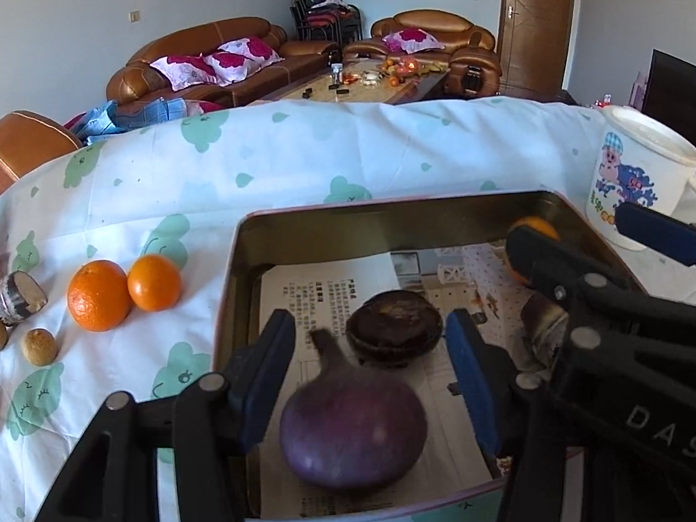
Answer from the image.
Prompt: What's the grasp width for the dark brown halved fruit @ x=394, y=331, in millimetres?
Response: It's about 41 millimetres across.

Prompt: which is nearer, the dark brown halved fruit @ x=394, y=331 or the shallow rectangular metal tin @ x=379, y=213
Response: The dark brown halved fruit is closest.

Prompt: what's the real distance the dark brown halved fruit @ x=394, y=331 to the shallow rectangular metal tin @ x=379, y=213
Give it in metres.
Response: Close to 0.073 metres.

